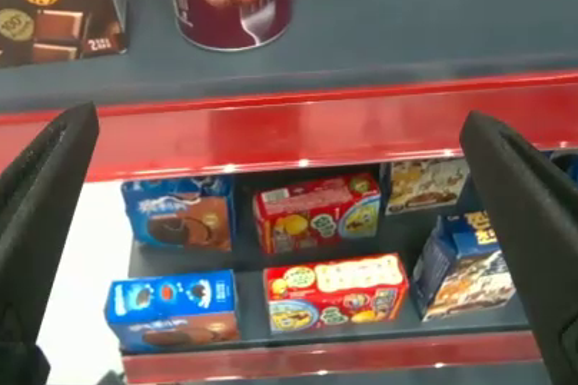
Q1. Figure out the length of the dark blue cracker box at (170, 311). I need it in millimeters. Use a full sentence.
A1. The object referred to as the dark blue cracker box at (170, 311) is roughly 136 millimeters long.

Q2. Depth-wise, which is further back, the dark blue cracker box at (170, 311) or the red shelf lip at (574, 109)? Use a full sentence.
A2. Looking at the dark blue cracker box at (170, 311) and the red shelf lip at (574, 109), the one further back is the dark blue cracker box.

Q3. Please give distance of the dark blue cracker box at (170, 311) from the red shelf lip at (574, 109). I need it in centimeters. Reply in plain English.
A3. Straight-line distance, the dark blue cracker box at (170, 311) to the red shelf lip at (574, 109): 40.2 centimeters.

